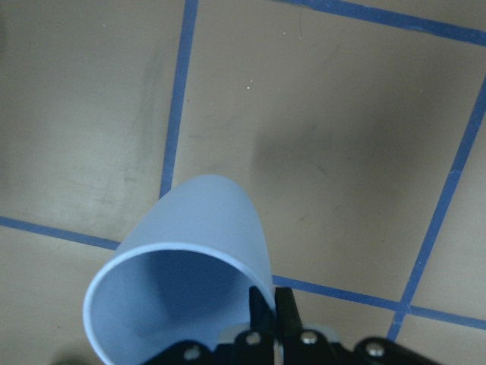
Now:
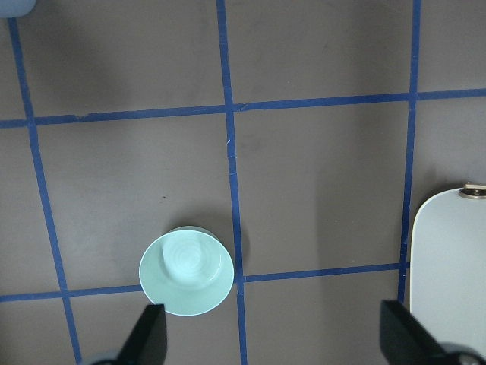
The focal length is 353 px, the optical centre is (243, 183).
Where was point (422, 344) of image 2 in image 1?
on the gripper
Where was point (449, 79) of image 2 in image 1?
[459, 302]
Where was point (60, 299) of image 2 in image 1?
out of view
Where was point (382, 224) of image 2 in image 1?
out of view
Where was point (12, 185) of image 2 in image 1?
out of view
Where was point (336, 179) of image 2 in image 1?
out of view
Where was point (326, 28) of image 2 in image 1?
[309, 198]
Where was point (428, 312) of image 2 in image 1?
out of view
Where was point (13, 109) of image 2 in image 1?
out of view
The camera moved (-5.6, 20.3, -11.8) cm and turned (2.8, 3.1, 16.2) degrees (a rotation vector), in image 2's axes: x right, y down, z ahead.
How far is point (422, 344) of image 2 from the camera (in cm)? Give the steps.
In image 1: it moves with the camera, so can't triangulate
Depth by eye ~ 11.2 cm
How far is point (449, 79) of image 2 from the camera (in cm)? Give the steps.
In image 1: (459, 302)
Lens distortion: small
Without the rotation = (459, 302) rotated by (-2.8, -3.1, -16.2) degrees = (463, 255)
Shift in y = 255 - 79 = 176 px
Pixels from centre = 255 - 183 = 72 px
Depth = (focal length * move down - pixels from centre * move ahead) / shift = (353 * 20.3 - 72 * (-11.8)) / 176 = (7165.9 - (-849.6)) / 176 = 8015.5 / 176 = 45.5 cm
